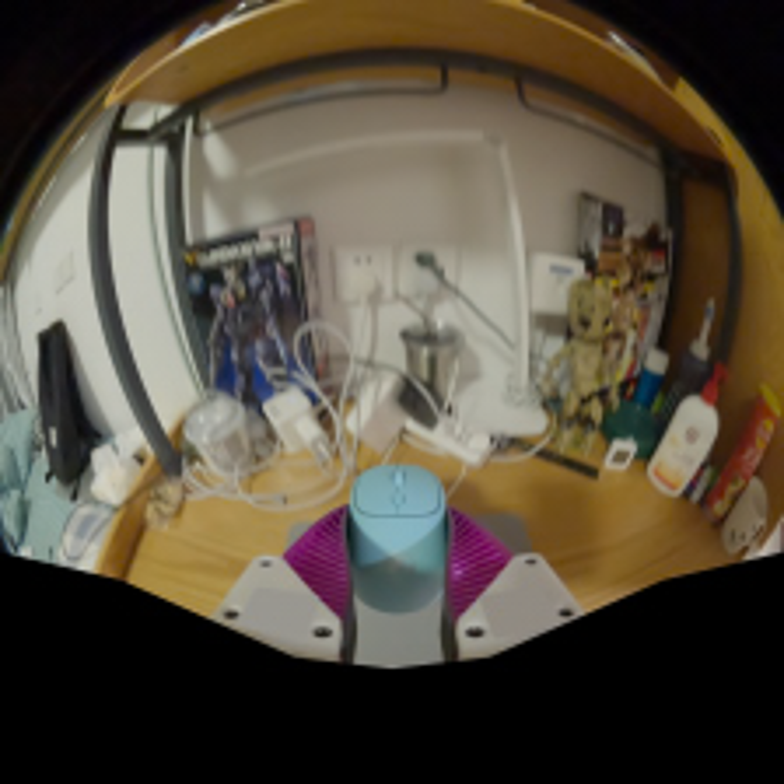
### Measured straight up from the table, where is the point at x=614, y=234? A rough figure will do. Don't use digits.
thirty-one centimetres

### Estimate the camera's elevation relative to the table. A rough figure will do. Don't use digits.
thirty centimetres

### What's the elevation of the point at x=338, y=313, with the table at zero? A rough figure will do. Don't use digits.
fifteen centimetres

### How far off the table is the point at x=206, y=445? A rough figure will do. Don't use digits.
seven centimetres

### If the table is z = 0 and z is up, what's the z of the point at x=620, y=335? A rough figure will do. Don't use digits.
fourteen centimetres

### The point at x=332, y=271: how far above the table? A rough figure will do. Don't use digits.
twenty-two centimetres

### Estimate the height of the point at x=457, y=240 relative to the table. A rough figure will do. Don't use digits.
twenty-six centimetres

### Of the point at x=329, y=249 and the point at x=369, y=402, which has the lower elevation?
the point at x=369, y=402

